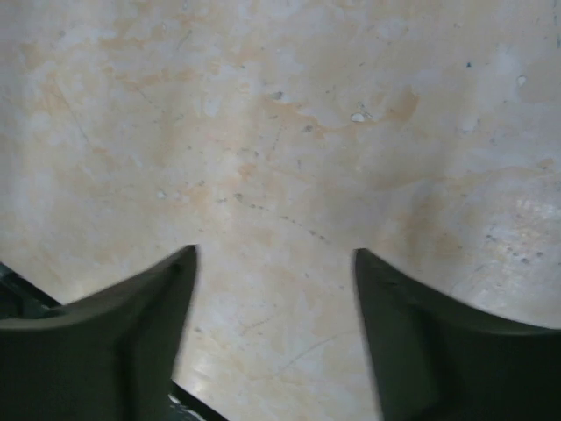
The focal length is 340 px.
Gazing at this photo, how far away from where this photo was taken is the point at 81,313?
0.07 m

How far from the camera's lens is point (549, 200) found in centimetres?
17.4

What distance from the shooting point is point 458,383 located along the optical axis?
0.221 ft

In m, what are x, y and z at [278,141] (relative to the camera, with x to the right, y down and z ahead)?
(-0.001, -0.049, 0.233)

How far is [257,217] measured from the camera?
0.815ft

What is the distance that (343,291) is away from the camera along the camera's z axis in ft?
0.75

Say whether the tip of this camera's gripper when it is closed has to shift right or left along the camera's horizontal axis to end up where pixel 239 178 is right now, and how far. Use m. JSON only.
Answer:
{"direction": "left", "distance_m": 0.026}

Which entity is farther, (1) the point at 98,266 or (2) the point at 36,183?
(2) the point at 36,183

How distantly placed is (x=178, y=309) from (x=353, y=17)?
0.19 metres

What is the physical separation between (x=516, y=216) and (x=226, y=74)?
0.20 metres

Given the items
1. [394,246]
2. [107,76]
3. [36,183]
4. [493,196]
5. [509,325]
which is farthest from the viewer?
[36,183]

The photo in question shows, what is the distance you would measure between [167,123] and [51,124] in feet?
0.49

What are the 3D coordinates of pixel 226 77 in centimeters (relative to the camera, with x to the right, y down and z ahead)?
(-3.8, -9.6, 24.3)

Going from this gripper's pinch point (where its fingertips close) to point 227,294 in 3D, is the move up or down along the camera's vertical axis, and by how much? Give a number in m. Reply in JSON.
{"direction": "down", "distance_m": 0.043}

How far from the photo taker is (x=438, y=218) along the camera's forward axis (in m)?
0.20

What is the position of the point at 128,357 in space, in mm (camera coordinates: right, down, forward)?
(-36, 34, 81)

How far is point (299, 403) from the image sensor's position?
25.7cm

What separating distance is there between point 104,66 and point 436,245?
29.5 cm

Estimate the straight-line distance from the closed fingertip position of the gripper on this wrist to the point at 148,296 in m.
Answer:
0.06

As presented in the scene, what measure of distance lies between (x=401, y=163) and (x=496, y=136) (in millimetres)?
50

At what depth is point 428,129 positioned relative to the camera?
19.3 cm

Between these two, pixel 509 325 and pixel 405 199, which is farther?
pixel 405 199

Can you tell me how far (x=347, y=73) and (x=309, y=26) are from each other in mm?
39

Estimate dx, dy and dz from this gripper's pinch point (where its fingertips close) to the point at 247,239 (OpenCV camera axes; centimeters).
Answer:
(-2.1, -0.1, 10.6)

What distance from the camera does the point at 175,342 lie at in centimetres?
12.2

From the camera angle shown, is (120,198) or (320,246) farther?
(120,198)

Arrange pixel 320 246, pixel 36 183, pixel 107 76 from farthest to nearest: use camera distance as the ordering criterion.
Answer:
pixel 36 183 → pixel 107 76 → pixel 320 246
